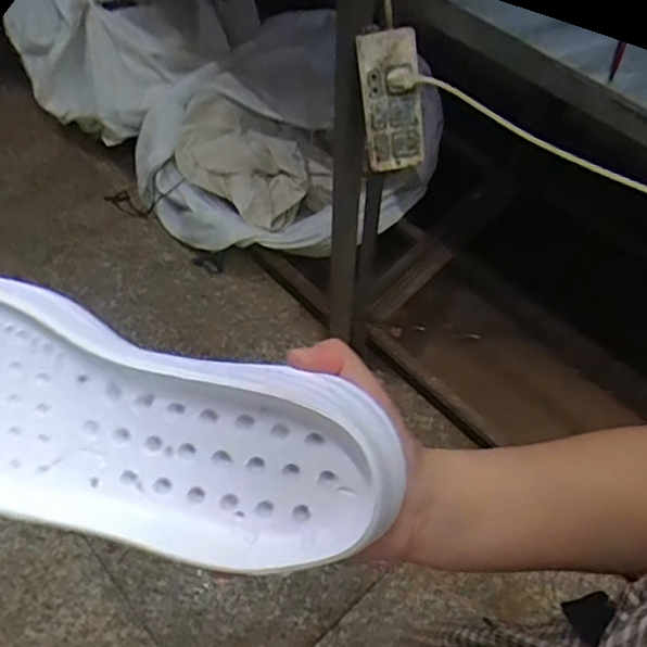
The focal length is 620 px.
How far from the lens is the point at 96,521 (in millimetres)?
274

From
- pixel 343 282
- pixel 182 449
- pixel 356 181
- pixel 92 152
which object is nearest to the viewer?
pixel 182 449

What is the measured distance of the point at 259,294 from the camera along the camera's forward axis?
172.9 centimetres

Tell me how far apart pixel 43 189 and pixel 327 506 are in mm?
2012

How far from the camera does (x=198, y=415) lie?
0.281 m

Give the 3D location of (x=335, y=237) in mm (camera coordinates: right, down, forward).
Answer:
(28, -191, 1372)

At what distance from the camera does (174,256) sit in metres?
1.809

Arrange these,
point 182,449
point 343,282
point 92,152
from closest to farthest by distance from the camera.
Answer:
point 182,449 → point 343,282 → point 92,152

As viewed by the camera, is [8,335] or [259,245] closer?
[8,335]

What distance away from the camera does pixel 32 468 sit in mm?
291

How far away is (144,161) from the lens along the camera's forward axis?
184.1 cm

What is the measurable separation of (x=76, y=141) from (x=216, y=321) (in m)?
0.891

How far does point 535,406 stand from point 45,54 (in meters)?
1.791

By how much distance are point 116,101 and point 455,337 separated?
123.0 cm

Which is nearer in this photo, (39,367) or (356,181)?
(39,367)

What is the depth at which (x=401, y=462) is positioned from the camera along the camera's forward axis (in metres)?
0.269

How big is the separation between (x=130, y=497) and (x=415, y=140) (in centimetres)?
71.0

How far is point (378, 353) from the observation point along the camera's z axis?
1.518 m

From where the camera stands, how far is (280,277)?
1696mm

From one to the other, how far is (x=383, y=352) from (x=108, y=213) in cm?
102.3

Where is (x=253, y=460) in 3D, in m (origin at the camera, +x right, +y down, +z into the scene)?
(-0.032, 0.062, 0.280)

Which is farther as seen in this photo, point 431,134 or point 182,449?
point 431,134

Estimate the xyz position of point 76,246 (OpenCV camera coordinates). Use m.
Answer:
(-0.743, -0.230, 1.862)
